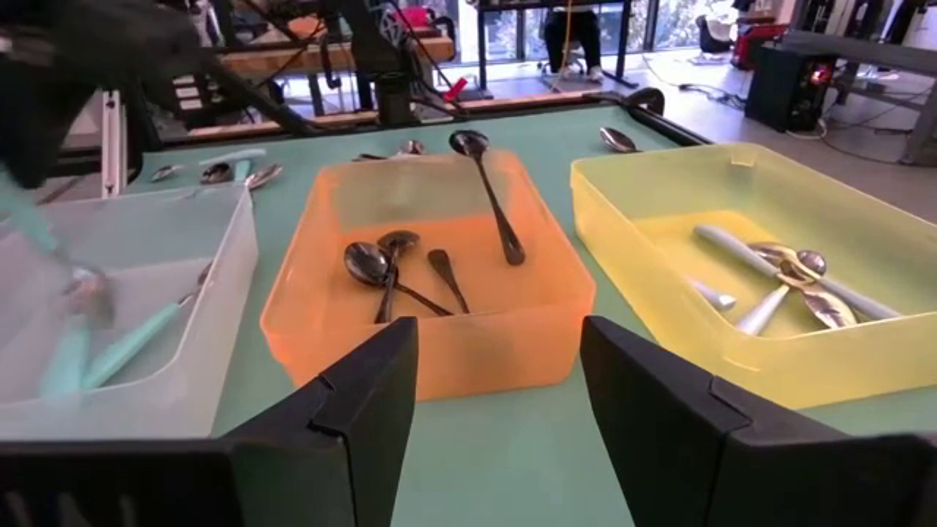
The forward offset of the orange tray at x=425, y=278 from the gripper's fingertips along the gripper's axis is 11 inches.
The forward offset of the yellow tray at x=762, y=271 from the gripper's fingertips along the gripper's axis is 10 inches.
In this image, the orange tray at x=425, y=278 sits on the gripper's left.
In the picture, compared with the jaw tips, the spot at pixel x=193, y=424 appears lower.
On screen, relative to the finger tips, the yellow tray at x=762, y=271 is higher.
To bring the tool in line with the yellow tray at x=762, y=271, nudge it right.
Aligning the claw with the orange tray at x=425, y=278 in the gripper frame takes 2 inches to the left and 4 inches down.
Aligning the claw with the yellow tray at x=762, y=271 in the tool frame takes 9 inches to the right and 3 inches down.
